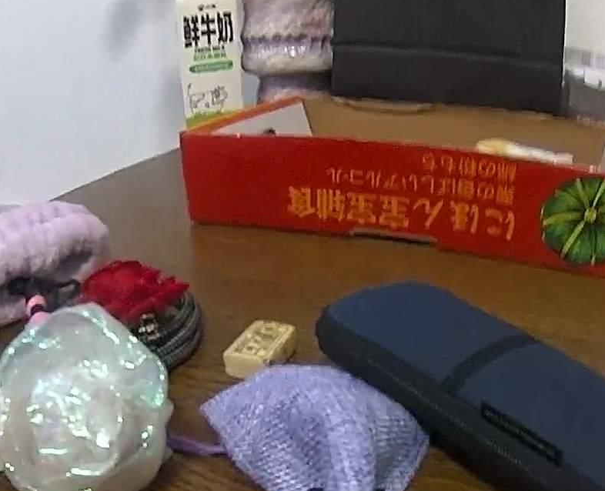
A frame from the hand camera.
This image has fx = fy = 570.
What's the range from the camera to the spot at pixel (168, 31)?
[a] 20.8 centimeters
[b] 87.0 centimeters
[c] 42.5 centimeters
[b] 87.0 centimeters
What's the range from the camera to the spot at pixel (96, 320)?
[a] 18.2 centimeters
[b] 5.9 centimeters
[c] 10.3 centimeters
[a] 18.2 centimeters
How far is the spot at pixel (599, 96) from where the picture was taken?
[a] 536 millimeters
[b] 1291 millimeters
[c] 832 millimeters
[a] 536 millimeters
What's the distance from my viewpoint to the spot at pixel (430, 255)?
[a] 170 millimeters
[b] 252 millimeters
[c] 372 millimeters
[c] 372 millimeters
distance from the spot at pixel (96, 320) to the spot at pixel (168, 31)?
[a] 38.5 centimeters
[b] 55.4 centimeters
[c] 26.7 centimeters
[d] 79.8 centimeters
[d] 79.8 centimeters
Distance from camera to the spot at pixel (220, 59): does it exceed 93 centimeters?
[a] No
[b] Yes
[a] No
